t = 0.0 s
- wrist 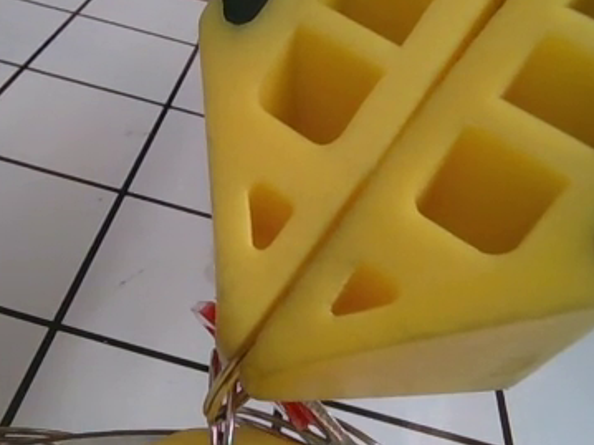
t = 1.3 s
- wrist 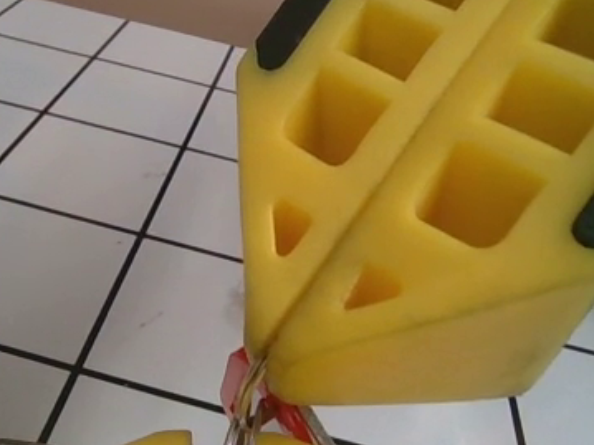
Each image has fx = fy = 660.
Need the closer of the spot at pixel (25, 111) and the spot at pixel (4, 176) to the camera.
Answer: spot at pixel (4, 176)
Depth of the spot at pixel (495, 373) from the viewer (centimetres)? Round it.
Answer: 8
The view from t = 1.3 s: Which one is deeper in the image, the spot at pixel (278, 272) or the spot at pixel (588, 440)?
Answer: spot at pixel (588, 440)
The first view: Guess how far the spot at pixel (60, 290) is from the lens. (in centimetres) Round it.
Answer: 28
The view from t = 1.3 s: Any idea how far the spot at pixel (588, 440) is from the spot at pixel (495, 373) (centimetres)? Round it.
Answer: 27
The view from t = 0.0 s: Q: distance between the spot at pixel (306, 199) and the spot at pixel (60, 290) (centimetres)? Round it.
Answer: 24
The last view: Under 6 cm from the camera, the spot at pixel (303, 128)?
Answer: No.
